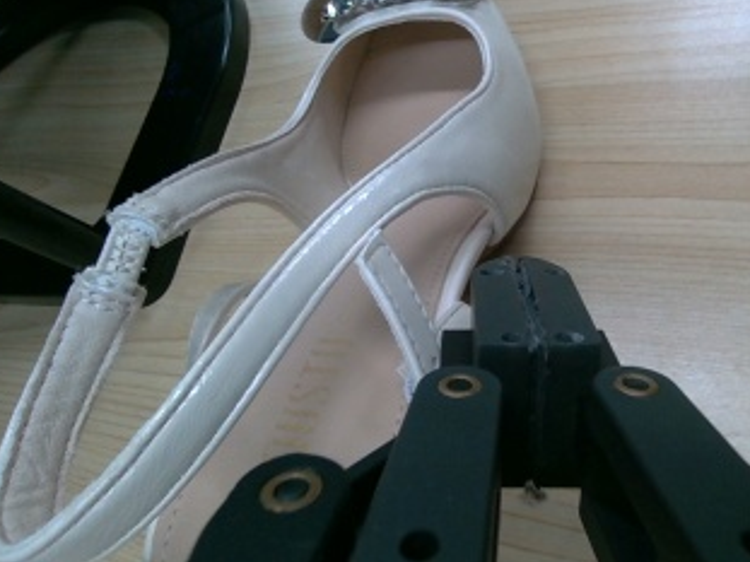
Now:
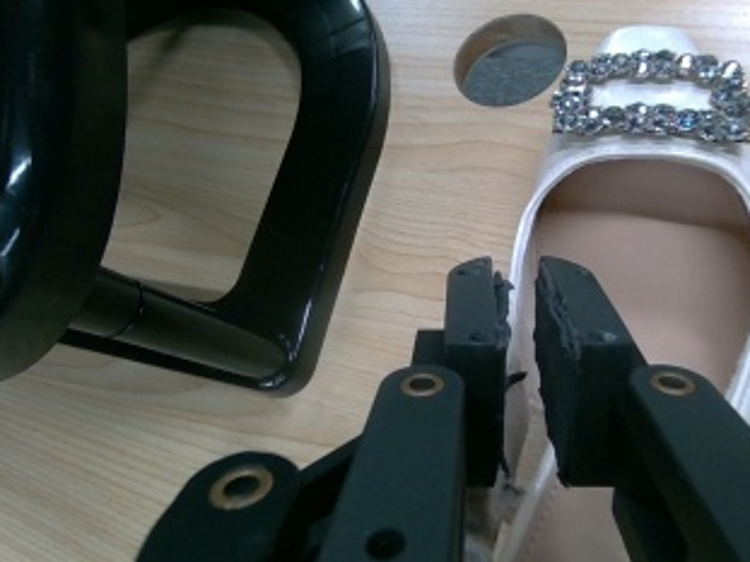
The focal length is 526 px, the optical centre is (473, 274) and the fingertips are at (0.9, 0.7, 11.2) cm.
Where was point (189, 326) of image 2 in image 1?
[18, 211]
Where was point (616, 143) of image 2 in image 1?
[369, 17]
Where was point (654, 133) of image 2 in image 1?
[398, 0]
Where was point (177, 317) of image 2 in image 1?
[10, 203]
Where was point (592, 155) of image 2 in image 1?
[351, 31]
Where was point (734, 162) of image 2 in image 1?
[466, 11]
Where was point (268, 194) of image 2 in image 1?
[133, 145]
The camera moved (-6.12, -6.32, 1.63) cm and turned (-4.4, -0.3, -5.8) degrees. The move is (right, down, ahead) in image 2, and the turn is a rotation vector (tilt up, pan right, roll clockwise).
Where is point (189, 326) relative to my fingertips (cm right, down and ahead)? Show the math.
Match in image 1: (18, 211)
Lens distortion: small
Corrected for the turn = (18, 211) rotated by (4.4, 0.3, 5.8) degrees = (27, 124)
Parallax in y = 124 - 326 = -202 px
Pixels from centre = 124 - 274 = -150 px
Depth = (focal length * move down - pixels from centre * move ahead) / parallax = (526 * (-6.32) - (-150) * 1.63) / (-202) = (-3324.32 - (-244.5)) / (-202) = -3079.82 / (-202) = 15.2 cm
Right of the camera = (x - centre x) * depth / focal length = (189 - 473) * 15.2 / 526 = -8.2 cm
Down from the camera = (y - centre y) * depth / focal length = (326 - 274) * 15.2 / 526 = 1.5 cm
From the fingertips = (right, down, depth) - fingertips = (-8.2, 1.5, 15.2) - (0.9, 0.7, 11.2) = (-9.1, 0.8, 4.0) cm
Between the fingers? no
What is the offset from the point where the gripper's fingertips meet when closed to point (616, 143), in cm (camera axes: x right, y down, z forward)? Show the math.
Match in image 1: (369, 17)
Lens distortion: small
Corrected for the turn = (369, 17) rotated by (4.4, 0.3, 5.8) degrees = (397, -44)
Parallax in x = 397 - 616 = -219 px
Pixels from centre = 397 - 473 = -76 px
Depth = (focal length * move right - pixels from centre * move ahead) / parallax = (526 * (-6.12) - (-76) * 1.63) / (-219) = (-3219.12 - (-123.88)) / (-219) = -3095.24 / (-219) = 14.1 cm
Right of the camera = (x - centre x) * depth / focal length = (616 - 473) * 14.1 / 526 = 3.8 cm
Down from the camera = (y - centre y) * depth / focal length = (143 - 274) * 14.1 / 526 = -3.5 cm
From the fingertips = (right, down, depth) - fingertips = (3.8, -3.5, 14.1) - (0.9, 0.7, 11.2) = (2.9, -4.2, 2.9) cm
Between the fingers? no
